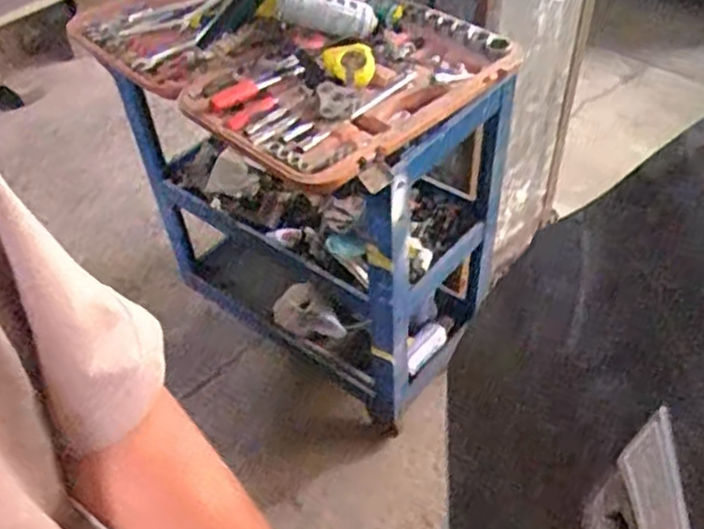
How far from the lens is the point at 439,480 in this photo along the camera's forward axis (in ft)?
5.14

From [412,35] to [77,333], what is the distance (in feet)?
3.34

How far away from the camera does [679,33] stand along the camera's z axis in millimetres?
2437

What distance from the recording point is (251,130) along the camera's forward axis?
3.454ft

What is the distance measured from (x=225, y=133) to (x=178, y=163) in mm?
578

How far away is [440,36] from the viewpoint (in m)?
1.19

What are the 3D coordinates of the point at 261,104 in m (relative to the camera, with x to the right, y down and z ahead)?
(-0.144, -0.256, 1.107)

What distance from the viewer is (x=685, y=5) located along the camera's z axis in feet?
7.99

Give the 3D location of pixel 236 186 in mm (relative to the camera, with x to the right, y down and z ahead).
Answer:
(-255, -172, 1534)

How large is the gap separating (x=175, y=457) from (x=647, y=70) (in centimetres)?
246.7

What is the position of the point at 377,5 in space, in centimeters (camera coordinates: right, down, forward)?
(4.6, -46.5, 124.5)

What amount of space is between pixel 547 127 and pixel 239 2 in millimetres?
843

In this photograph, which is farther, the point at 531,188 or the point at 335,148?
the point at 531,188

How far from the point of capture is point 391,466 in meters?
1.63

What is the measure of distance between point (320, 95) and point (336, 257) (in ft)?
1.23

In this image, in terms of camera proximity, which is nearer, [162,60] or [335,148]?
[335,148]

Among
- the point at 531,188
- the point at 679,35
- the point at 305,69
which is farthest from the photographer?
the point at 679,35

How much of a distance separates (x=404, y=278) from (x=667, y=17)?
1.88 meters

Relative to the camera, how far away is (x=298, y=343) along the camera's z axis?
1.63 m

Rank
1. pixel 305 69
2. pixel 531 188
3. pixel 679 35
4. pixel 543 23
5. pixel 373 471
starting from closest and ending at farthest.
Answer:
pixel 305 69
pixel 543 23
pixel 373 471
pixel 531 188
pixel 679 35

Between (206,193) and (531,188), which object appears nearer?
(206,193)

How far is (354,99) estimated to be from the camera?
1.06 metres

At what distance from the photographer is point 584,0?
1496mm
